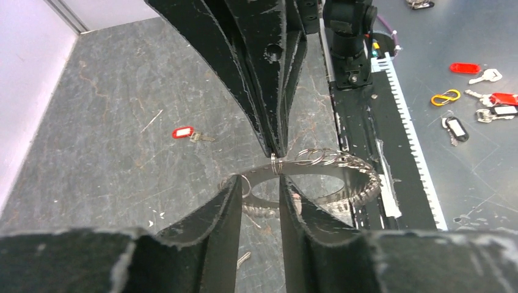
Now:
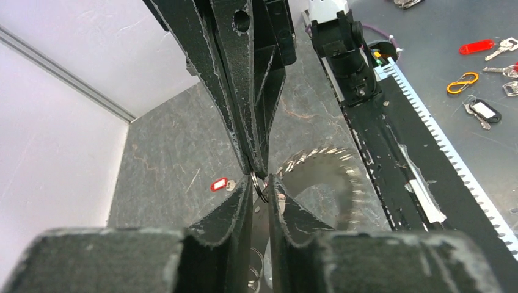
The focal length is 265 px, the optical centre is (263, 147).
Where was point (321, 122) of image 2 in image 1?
[306, 96]
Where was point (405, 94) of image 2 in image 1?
[393, 93]
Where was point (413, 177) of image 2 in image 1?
[382, 172]
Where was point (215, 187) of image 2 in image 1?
[178, 134]
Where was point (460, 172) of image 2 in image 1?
[422, 177]
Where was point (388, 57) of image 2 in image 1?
[386, 52]
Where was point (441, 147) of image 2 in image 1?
[412, 151]
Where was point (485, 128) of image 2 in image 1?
[453, 144]
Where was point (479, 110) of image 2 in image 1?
[452, 127]
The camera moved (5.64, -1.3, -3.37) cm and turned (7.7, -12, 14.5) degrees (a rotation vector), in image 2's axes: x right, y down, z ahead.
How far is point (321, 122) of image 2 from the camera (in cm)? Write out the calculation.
Same point in image 1: (306, 96)
Lens distortion: small
Corrected for the turn = (306, 96) rotated by (-7.7, 12, -14.5) degrees = (353, 114)
Disparity in x = 353 - 321 = 32 px
Pixels from centre = 353 - 263 = 90 px
Depth = (focal length * move right - pixels from centre * move ahead) / disparity = (265 * 5.64 - 90 * (-3.37)) / 32 = (1494.6 - (-303.3)) / 32 = 1797.9 / 32 = 56.2 cm
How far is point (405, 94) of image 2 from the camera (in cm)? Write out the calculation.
Same point in image 1: (393, 93)
Lens distortion: small
Corrected for the turn = (393, 93) rotated by (-7.7, 12, -14.5) degrees = (449, 83)
Disparity in x = 449 - 405 = 44 px
Pixels from centre = 449 - 263 = 186 px
Depth = (focal length * move right - pixels from centre * move ahead) / disparity = (265 * 5.64 - 186 * (-3.37)) / 44 = (1494.6 - (-626.82)) / 44 = 2121.42 / 44 = 48.2 cm
